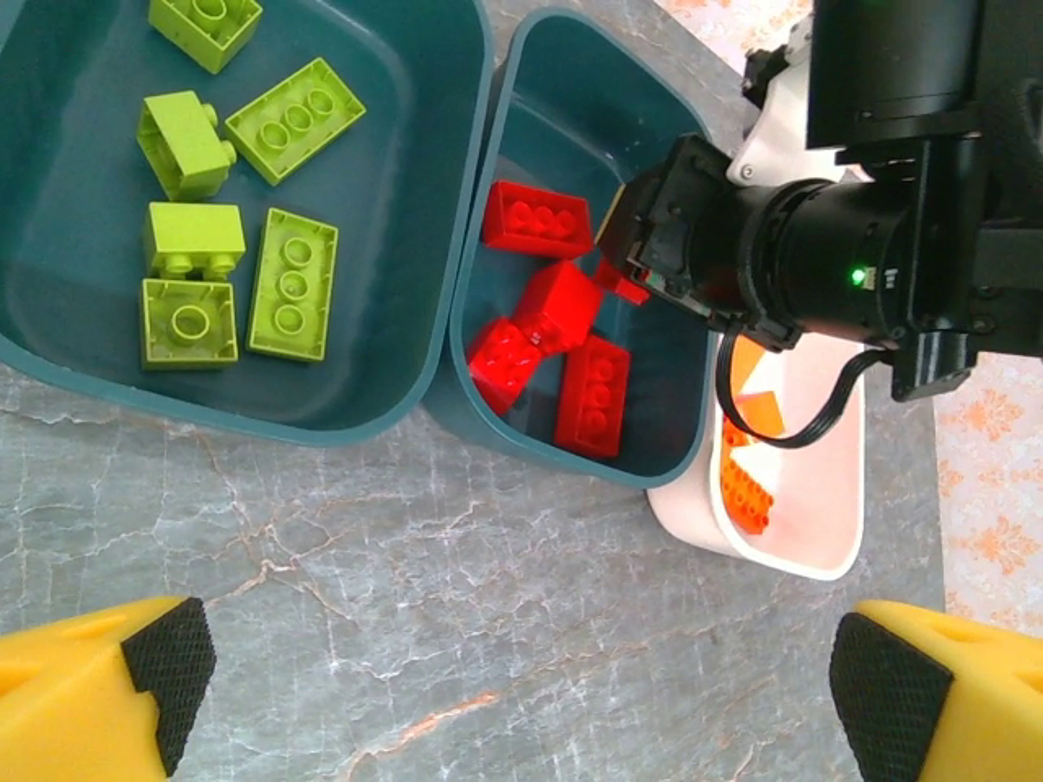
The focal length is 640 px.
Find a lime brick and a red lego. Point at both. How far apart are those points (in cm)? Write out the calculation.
Lime brick: pixel (299, 253), depth ≈ 28.8 cm
Red lego: pixel (592, 403), depth ≈ 36.3 cm
Gap in the image plane ≈ 15.7 cm
Depth gap = 36.3 − 28.8 = 7.5 cm
Total distance = √(gap in the image plane² + depth gap²) = √(15.7² + 7.5²) = 17.4 cm
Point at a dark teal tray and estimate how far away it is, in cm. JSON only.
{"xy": [82, 61], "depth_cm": 25.2}
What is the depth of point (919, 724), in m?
0.07
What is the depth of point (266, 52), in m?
0.30
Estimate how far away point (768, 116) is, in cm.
27.9
